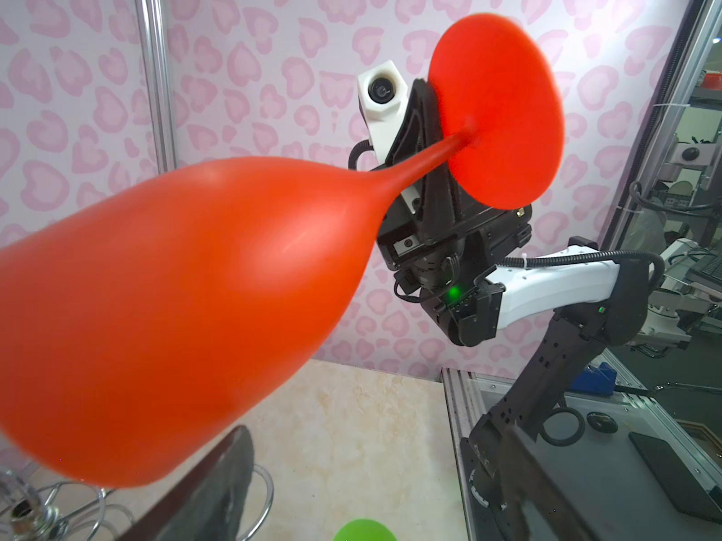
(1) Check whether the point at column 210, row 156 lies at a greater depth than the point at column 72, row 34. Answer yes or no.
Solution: Yes.
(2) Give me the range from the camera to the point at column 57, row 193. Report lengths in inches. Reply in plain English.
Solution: Roughly 20.6 inches.
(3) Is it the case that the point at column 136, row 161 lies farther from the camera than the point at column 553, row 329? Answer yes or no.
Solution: Yes.
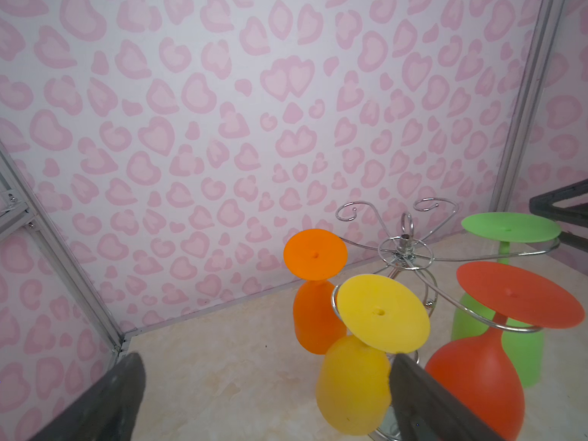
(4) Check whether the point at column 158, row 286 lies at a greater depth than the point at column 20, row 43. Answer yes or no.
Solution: Yes.
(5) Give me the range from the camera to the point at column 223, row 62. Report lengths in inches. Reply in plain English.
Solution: Roughly 20.1 inches.
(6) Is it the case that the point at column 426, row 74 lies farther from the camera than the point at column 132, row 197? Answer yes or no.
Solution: Yes.
